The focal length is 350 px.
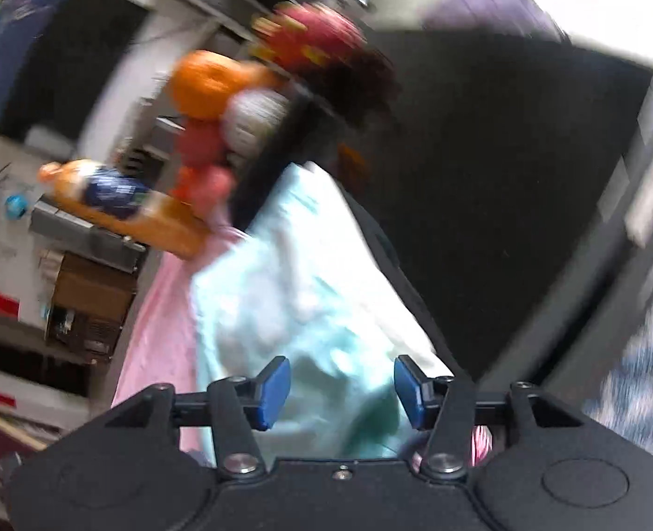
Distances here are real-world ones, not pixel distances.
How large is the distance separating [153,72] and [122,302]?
5.342 feet

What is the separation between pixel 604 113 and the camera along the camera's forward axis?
16.9 cm

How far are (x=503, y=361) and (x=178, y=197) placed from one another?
50.4cm

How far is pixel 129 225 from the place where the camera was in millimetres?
452

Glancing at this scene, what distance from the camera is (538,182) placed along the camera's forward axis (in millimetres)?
198

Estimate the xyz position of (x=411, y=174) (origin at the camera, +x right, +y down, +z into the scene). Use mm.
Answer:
(71, -77, 280)

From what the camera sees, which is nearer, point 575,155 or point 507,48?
point 575,155

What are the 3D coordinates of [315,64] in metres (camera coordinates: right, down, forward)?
(-0.018, -0.266, 0.403)

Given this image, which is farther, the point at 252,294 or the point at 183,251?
the point at 183,251

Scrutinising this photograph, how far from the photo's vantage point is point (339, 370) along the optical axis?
7.81 inches

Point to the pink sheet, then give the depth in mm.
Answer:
(161, 332), 563 mm

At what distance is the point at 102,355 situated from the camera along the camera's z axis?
2.384 metres

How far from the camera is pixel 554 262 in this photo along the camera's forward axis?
17.5 centimetres

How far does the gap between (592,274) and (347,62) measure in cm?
40.2

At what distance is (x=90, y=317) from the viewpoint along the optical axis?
218.5cm

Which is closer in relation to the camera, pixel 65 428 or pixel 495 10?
pixel 495 10

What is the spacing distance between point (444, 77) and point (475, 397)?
31.7cm

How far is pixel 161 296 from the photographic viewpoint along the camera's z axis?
0.611m
